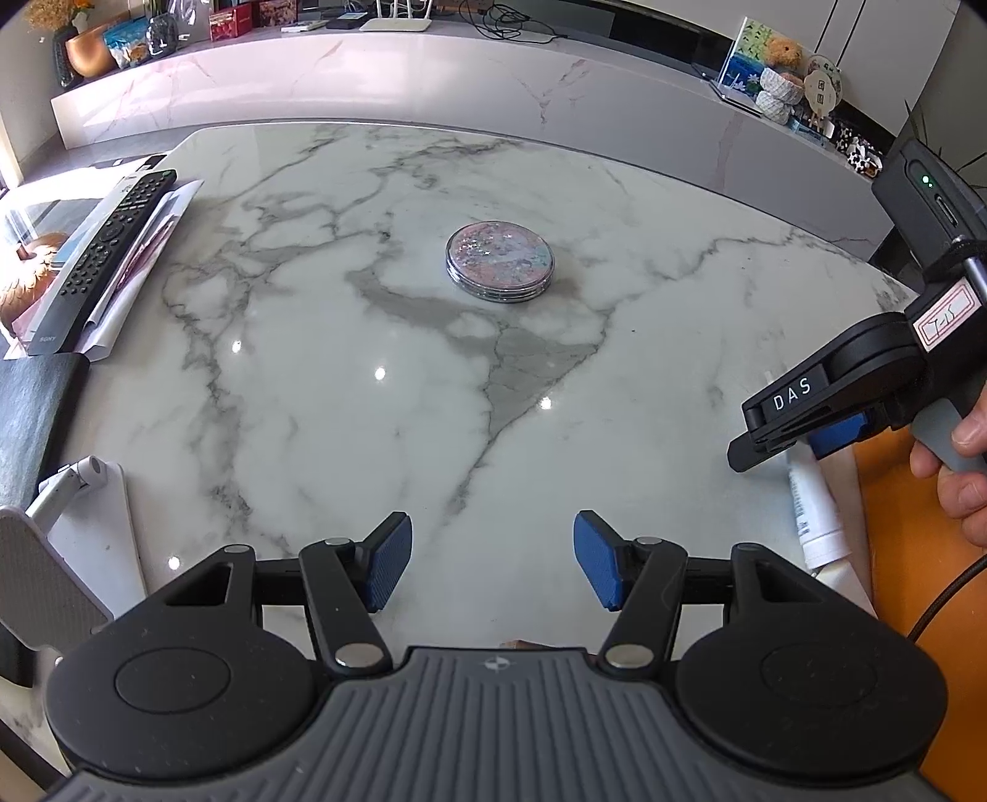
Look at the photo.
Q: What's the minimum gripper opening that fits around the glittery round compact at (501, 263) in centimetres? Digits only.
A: 7
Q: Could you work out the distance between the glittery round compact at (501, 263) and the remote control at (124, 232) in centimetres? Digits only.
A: 30
